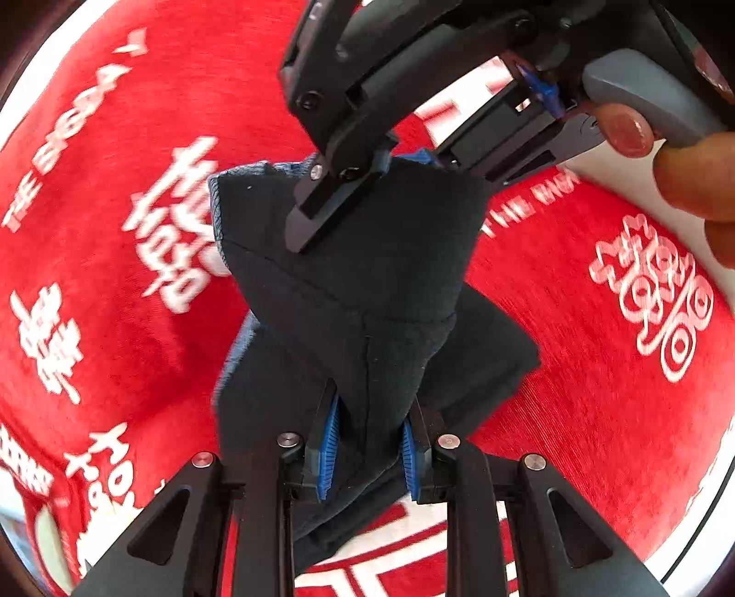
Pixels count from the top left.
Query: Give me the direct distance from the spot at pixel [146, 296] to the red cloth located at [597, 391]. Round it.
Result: About 0.51 m
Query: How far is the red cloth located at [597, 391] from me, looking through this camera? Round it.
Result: About 0.18 m
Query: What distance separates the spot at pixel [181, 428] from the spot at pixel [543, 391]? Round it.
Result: About 0.47 m
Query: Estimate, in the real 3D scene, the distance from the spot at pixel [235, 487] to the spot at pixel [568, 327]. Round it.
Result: About 0.27 m
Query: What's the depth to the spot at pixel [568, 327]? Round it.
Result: About 0.21 m
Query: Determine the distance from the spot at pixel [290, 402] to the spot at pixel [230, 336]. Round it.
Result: About 0.28 m
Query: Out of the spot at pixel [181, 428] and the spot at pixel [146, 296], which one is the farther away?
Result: The spot at pixel [181, 428]
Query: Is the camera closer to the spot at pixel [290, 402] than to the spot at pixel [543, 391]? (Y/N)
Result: Y
